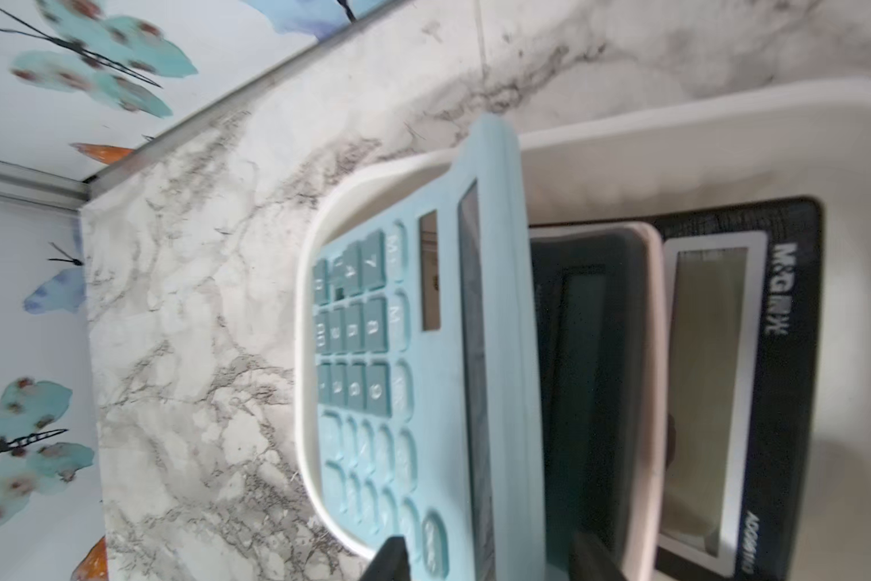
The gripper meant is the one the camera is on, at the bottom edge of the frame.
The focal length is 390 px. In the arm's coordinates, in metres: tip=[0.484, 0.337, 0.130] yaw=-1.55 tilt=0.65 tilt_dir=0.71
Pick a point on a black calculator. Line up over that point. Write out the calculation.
Black calculator: at (772, 359)
Spot straight below the gripper: (579, 455)
Gap right in the picture ≈ 0.072 m
Gap up in the picture ≈ 0.048 m
Picture right, in the arm's axes = (cos(yaw), sin(yaw)) = (cos(-1.55), sin(-1.55)) = (0.021, -1.000)
Picture up, in the arm's axes = (-sin(yaw), cos(yaw)) = (1.000, 0.021)
Move = gap right * picture right + gap up * picture up = 0.072 * (0.021, -1.000) + 0.048 * (1.000, 0.021) = (0.050, -0.071) m
Target = tip + move = (0.484, 0.337) + (0.050, -0.071) = (0.534, 0.266) m
Length of the move = sqrt(0.050^2 + (-0.071)^2) = 0.087 m
Already lined up (within 0.02 m)? 0.087 >= 0.02, so no
